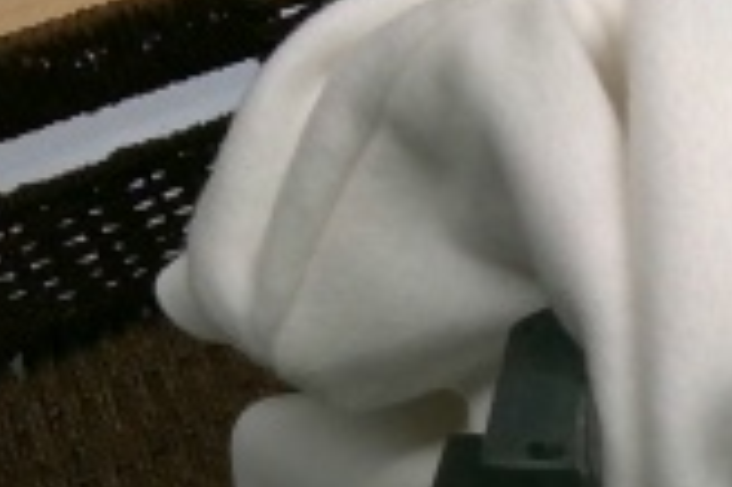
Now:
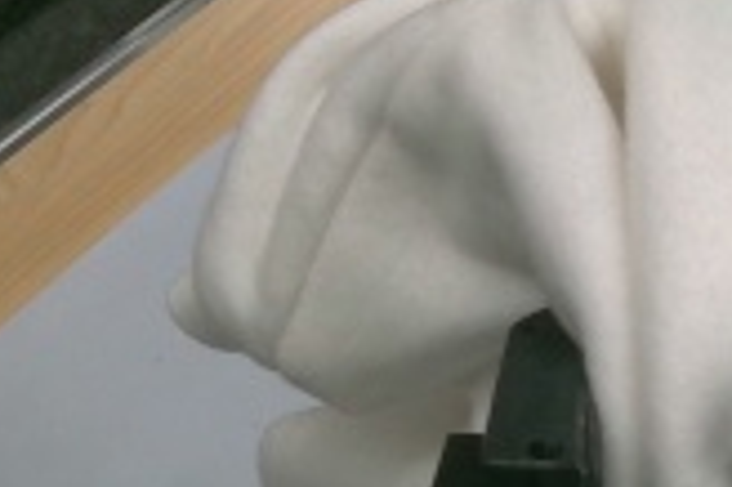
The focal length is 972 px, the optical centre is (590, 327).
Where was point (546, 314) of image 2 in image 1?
moved
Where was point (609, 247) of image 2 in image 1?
moved
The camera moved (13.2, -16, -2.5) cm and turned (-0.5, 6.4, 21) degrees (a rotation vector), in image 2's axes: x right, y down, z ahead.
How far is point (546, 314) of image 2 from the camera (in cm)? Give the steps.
Match in image 1: it moved, so can't triangulate
Estimated depth ≈ 10.3 cm
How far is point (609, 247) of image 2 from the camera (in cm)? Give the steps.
Match in image 1: it moved, so can't triangulate
Estimated depth ≈ 8.9 cm
